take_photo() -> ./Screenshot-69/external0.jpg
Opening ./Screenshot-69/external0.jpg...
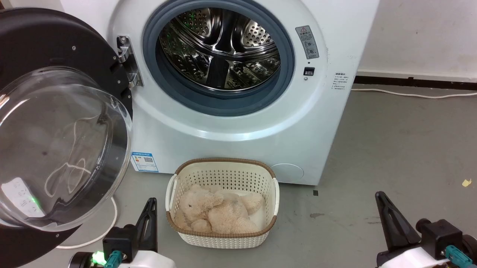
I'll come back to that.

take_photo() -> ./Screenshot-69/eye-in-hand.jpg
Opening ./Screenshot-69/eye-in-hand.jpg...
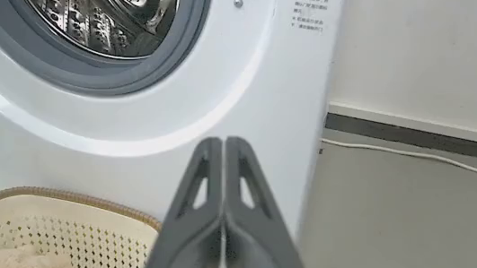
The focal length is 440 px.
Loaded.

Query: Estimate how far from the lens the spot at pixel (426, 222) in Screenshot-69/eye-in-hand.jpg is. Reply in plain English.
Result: Around 84.7cm.
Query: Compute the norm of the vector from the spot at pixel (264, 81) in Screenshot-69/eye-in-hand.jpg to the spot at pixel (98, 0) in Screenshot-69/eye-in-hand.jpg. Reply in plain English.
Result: Best guess: 47.7cm.
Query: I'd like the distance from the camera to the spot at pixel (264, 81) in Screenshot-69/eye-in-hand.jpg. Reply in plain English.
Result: Estimated at 44.6cm.
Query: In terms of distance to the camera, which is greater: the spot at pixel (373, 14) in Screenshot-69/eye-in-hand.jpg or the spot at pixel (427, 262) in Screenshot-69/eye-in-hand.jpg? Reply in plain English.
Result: The spot at pixel (373, 14) in Screenshot-69/eye-in-hand.jpg is more distant.
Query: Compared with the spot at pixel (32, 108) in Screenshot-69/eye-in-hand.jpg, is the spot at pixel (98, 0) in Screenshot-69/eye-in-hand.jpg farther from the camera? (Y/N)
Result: Y
